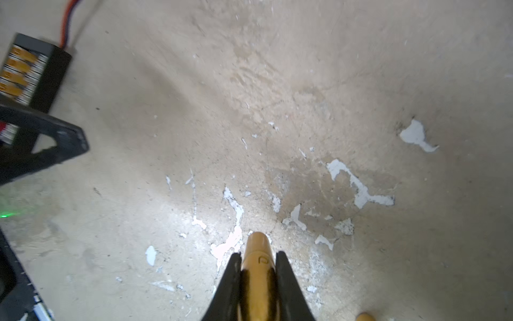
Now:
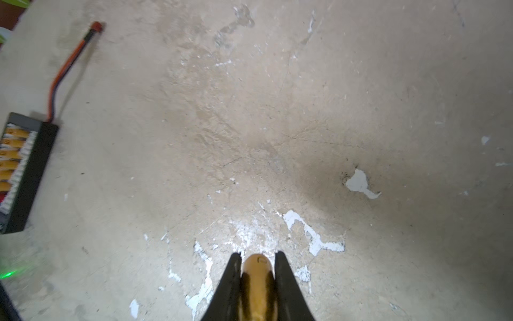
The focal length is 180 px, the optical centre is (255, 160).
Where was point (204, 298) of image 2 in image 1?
[232, 248]
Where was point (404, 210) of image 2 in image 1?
[463, 165]
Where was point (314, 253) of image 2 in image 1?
[360, 206]
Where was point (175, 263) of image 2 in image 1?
[201, 210]
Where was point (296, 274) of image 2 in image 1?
[337, 226]
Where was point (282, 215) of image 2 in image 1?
[326, 164]
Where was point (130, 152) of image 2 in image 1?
[154, 88]
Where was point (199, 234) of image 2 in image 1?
[230, 179]
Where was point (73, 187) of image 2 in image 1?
[86, 123]
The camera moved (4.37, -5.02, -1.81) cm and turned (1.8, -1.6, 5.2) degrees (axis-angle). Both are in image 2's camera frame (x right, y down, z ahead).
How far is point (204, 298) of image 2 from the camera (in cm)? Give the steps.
In image 1: (232, 248)
Lens distortion: small, but non-square pixels can throw off triangulation
Estimated depth: about 18.9 cm
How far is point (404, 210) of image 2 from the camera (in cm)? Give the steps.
In image 1: (463, 165)
Lens distortion: small
Without the rotation = (463, 165) rotated by (-1.8, 1.6, -5.2) degrees = (475, 151)
Parallax in x = 475 - 404 = 71 px
Pixels from centre = 475 - 255 = 220 px
Depth = (focal length * move right - pixels from centre * move ahead) / parallax = (180 * 4.37 - 220 * (-1.81)) / 71 = (786.6 - (-398.2)) / 71 = 1184.8 / 71 = 16.7 cm
